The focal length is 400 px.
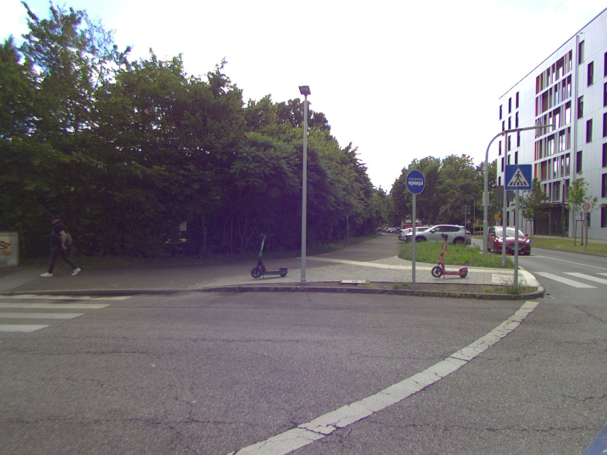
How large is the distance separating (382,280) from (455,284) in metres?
1.88

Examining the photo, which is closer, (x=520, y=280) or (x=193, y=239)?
(x=520, y=280)

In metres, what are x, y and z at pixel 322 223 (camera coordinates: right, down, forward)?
(1.15, -0.26, 24.39)

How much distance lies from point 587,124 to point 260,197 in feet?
133

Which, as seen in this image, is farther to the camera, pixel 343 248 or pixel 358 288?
pixel 343 248

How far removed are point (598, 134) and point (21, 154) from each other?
154 feet

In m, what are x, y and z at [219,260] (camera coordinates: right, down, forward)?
(-3.39, 1.26, 15.99)

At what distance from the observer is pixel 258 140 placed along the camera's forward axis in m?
15.7

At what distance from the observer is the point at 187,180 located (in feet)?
49.7

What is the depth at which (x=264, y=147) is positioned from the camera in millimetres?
16064

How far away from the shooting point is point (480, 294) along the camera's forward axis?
8.90 m

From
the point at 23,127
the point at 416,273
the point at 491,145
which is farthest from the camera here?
the point at 491,145

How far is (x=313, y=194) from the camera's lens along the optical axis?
58.7ft

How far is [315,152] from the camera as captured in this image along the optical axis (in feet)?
58.6

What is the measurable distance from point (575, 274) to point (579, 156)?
37.6 m

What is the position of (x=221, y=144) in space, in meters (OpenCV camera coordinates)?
(-3.14, -3.06, 15.23)

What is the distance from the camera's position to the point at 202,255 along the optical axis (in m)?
16.9

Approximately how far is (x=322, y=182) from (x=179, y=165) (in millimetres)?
6303

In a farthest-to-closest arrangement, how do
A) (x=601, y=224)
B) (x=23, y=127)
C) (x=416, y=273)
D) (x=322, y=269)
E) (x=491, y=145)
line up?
(x=601, y=224) > (x=491, y=145) > (x=23, y=127) > (x=322, y=269) > (x=416, y=273)

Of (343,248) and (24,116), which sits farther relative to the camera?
(343,248)

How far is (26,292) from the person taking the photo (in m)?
9.46

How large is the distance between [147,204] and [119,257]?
327 centimetres

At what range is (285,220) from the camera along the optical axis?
19.5m
